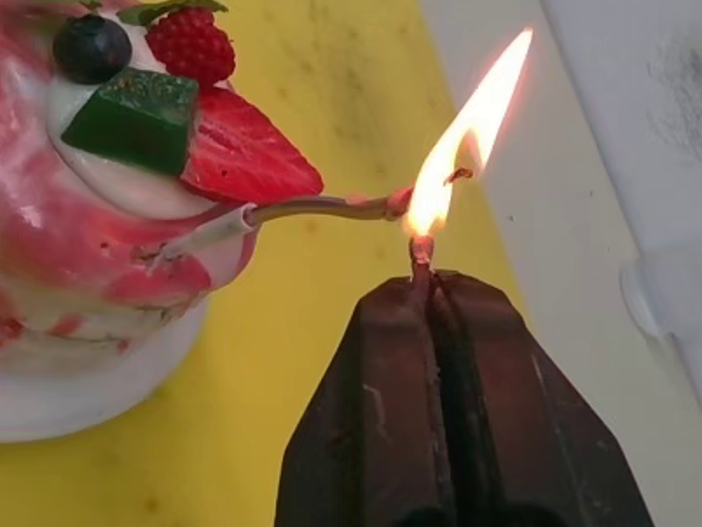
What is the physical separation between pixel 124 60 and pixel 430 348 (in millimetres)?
96

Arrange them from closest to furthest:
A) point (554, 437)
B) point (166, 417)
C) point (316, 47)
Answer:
point (554, 437), point (166, 417), point (316, 47)

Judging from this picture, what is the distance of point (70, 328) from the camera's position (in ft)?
0.48

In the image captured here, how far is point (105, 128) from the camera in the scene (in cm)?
13.1

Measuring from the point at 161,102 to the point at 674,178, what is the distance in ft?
1.89

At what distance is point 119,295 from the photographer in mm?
139

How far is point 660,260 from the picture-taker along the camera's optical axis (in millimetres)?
554

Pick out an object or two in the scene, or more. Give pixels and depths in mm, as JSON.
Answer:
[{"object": "burning match", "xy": [423, 252], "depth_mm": 114}]

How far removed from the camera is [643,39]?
618mm

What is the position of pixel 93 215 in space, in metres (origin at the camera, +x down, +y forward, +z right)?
(-0.009, 0.134, -0.050)

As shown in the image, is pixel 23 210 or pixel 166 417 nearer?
pixel 23 210

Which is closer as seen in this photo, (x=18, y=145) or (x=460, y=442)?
(x=460, y=442)

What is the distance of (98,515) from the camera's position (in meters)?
0.19

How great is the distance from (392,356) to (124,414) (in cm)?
15.0

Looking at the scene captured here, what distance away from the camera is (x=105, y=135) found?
13.1 centimetres

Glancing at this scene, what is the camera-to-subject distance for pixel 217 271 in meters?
0.15

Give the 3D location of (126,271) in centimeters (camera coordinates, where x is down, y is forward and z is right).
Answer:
(0.2, 13.9, -4.5)
